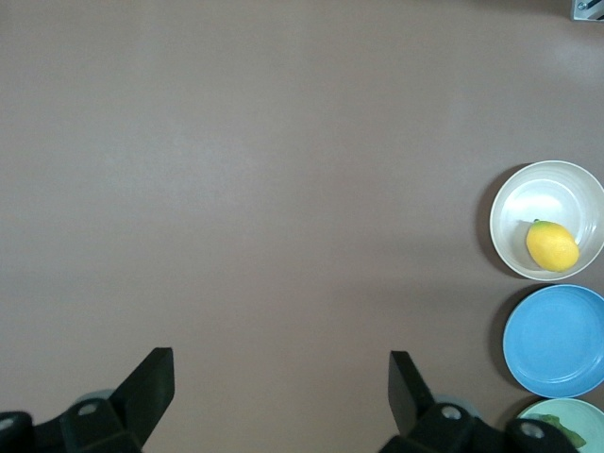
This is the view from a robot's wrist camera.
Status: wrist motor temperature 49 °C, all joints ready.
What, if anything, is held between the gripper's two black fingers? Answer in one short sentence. The gripper is holding nothing between its fingers.
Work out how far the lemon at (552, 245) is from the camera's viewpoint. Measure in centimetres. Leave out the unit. 56.2
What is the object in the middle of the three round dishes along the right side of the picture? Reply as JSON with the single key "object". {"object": "blue plate"}
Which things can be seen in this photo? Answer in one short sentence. A white bowl with a lemon in it, a blue dish, a pale green dish with something green in it, black gripper parts and part of a metallic object are on or above a plain greyish surface.
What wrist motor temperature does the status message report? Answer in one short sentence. The wrist motor temperature is reported as 49 °C.
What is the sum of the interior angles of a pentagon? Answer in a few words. 540 degrees
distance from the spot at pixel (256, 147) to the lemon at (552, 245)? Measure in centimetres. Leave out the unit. 49.5
